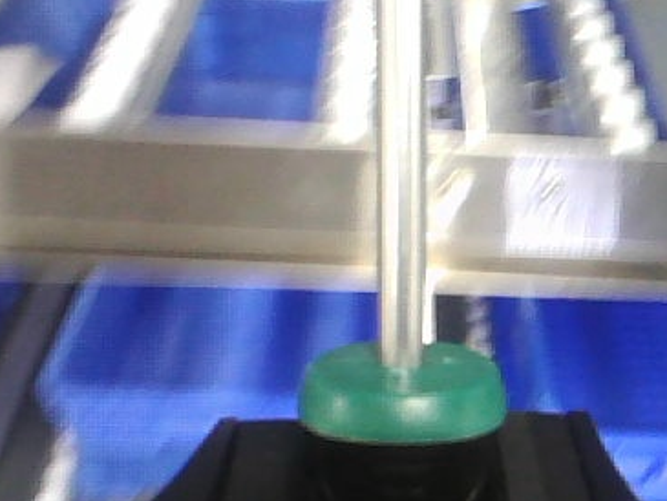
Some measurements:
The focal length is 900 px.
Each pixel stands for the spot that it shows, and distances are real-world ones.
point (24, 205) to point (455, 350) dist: 17.1 in.
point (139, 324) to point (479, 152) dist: 29.2 in.
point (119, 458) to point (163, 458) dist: 1.8 in.
